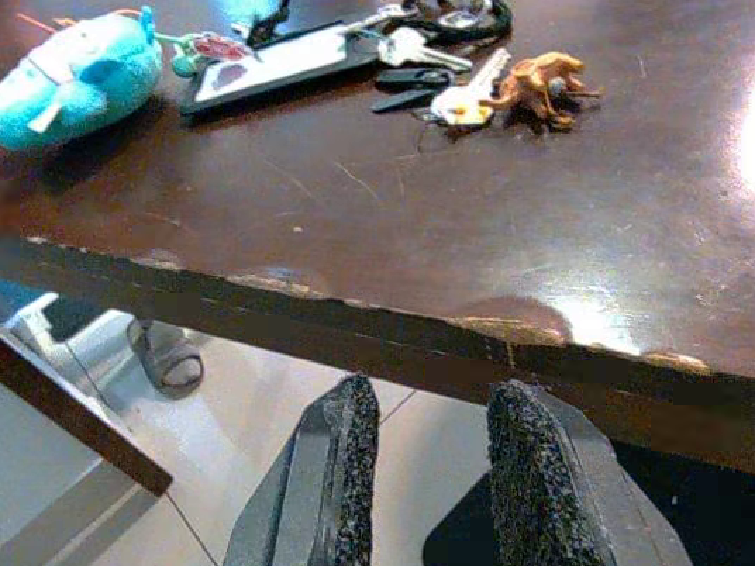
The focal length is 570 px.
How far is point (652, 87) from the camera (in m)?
0.20
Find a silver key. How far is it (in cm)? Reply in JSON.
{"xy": [403, 45], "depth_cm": 26.0}
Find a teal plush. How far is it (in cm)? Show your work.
Pixel: (93, 71)
Edge pixels: (55, 34), (93, 130)
Span in the image = √((93 − 55)² + (130 − 34)²) = 103 px
Actual span ≈ 5.2 cm
Depth = focal length × actual span ÷ span in the image = 570 × 5.2 ÷ 103 = 28.8 cm
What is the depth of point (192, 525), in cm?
96.4
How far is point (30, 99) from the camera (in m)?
0.27
